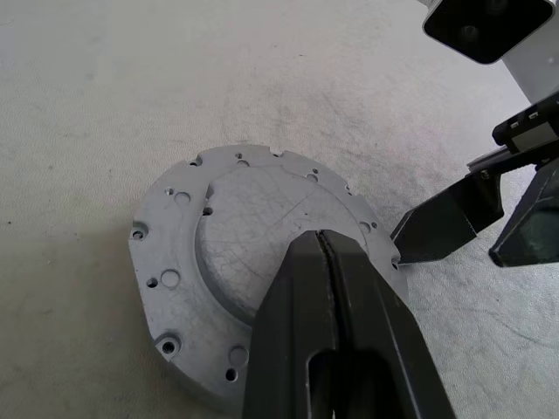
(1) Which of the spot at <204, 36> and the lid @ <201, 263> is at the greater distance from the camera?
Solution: spot at <204, 36>
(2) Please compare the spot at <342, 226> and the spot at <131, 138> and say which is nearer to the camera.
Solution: spot at <342, 226>
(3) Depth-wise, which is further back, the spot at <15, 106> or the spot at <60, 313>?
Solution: spot at <15, 106>
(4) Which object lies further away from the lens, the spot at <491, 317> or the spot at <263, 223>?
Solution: spot at <491, 317>
